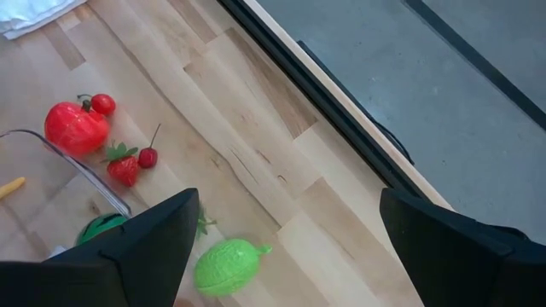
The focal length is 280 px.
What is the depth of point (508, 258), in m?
0.06
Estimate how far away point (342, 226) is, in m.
0.32
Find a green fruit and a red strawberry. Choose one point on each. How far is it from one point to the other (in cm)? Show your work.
Green fruit: at (228, 264), depth ≈ 26.3 cm
Red strawberry: at (124, 170), depth ≈ 30.1 cm
Offset across the image ≈ 14.8 cm
Depth offset = 30.1 − 26.3 = 3.8 cm
Distance = √(offset across the image² + depth offset²) = √(14.8² + 3.8²) = 15.3 cm
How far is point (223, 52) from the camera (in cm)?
36.1
